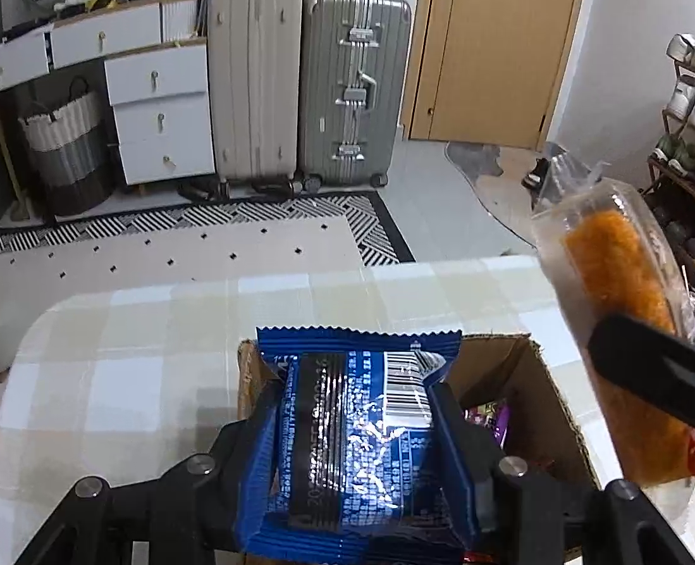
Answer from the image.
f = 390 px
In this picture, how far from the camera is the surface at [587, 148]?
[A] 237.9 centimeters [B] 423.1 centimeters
[A]
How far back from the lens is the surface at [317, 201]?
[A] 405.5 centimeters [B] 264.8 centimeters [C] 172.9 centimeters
[C]
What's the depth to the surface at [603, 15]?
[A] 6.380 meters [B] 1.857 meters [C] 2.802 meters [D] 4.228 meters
[B]
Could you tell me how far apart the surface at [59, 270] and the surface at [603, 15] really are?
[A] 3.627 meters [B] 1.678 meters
[A]
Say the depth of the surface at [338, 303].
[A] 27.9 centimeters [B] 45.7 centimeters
[B]
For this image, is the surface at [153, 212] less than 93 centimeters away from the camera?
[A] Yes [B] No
[B]
